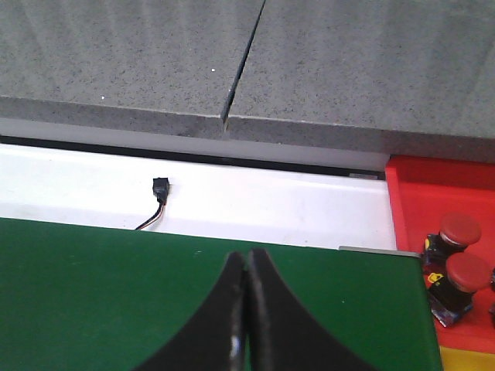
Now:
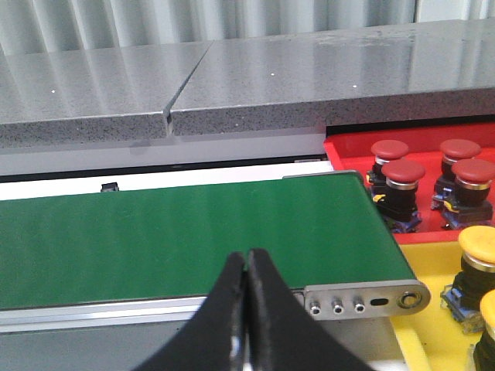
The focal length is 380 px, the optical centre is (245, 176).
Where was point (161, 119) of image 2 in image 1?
[217, 123]
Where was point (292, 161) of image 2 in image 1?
[347, 175]
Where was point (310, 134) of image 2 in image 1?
[372, 153]
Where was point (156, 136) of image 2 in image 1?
[210, 136]
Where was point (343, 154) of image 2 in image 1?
[403, 179]
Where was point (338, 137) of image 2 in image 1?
[403, 160]
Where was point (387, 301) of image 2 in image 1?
out of view
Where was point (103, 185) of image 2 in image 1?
[154, 181]
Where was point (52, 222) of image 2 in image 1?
[113, 269]
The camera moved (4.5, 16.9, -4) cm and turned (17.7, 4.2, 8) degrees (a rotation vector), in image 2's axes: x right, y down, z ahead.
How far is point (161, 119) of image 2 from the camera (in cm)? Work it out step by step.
Same point in image 1: (217, 123)
Lens distortion: small
Corrected for the turn = (217, 123) rotated by (-17.7, -4.2, -8) degrees = (189, 248)
Parallax in y = 248 − 119 = 129 px
Pixels from centre = 248 − 176 = 72 px
Depth = (focal length × move down − pixels from centre × move ahead) / parallax = (380 × 16.9 − 72 × (-4)) / 129 = (6422 − (-288)) / 129 = 6710 / 129 = 52.0 cm
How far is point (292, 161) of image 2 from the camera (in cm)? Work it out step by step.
Same point in image 1: (347, 175)
Lens distortion: small
Corrected for the turn = (347, 175) rotated by (-17.7, -4.2, -8) degrees = (328, 282)
Parallax in y = 282 − 161 = 121 px
Pixels from centre = 282 − 176 = 106 px
Depth = (focal length × move down − pixels from centre × move ahead) / parallax = (380 × 16.9 − 106 × (-4)) / 121 = (6422 − (-424)) / 121 = 6846 / 121 = 56.6 cm
